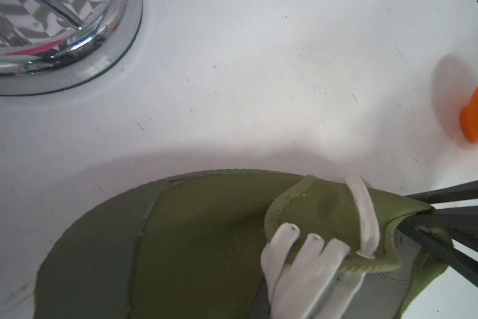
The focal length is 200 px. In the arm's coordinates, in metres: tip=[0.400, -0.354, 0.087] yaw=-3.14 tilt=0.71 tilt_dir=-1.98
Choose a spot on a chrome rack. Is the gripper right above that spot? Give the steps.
Chrome rack: pixel (46, 42)
Going straight down, the gripper lands at: (264, 278)
Error right in the picture ≈ -0.125 m
Error up in the picture ≈ 0.124 m
Picture right, in the arm's axes = (cos(yaw), sin(yaw)) = (cos(-3.14), sin(-3.14)) = (-1.000, -0.002)
Picture up, in the arm's axes = (-sin(yaw), cos(yaw)) = (0.002, -1.000)
Move = error right * picture right + error up * picture up = -0.125 * (-1.000, -0.002) + 0.124 * (0.002, -1.000) = (0.125, -0.124) m
Goal = tip + move = (0.400, -0.354) + (0.125, -0.124) = (0.525, -0.478) m
Length of the move = sqrt(0.125^2 + (-0.124)^2) = 0.176 m
Lined up (within 0.02 m)? 0.176 >= 0.02, so no
